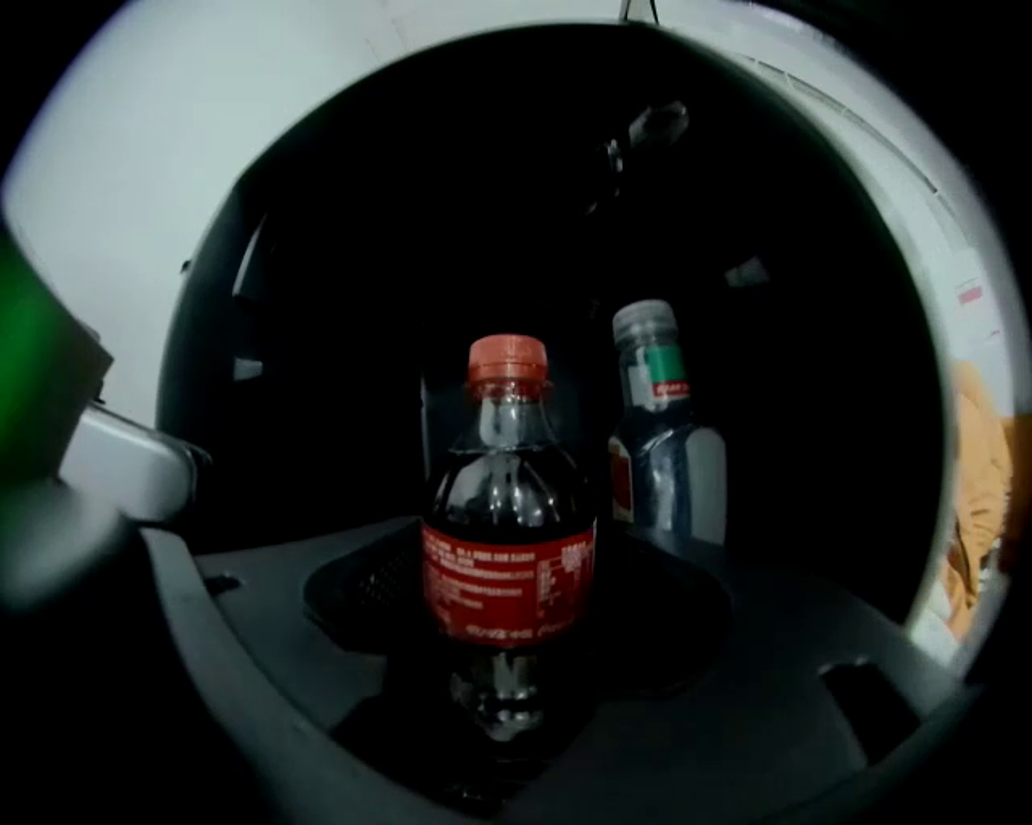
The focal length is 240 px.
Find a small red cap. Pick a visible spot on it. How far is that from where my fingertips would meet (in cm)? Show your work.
Where the fingertips would meet: pixel (501, 517), depth ≈ 10.7 cm
Small red cap: pixel (495, 356), depth ≈ 7.4 cm
Ahead = object depth - fingertip depth = 7.4 - 10.7 = -3.3 cm
Right of the fingertips ≈ 0.1 cm
Down from the fingertips ≈ -6.7 cm
Total distance = √(ahead² + right² + down²) = √((-3.3)² + 0.1² + (-6.7)²) = 7.5 cm
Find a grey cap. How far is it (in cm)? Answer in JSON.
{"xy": [639, 319], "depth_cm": 13.2}
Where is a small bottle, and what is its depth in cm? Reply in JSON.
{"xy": [507, 516], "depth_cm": 5.7}
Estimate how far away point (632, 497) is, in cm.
11.6
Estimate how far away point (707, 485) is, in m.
0.11
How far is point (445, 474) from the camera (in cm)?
7.1
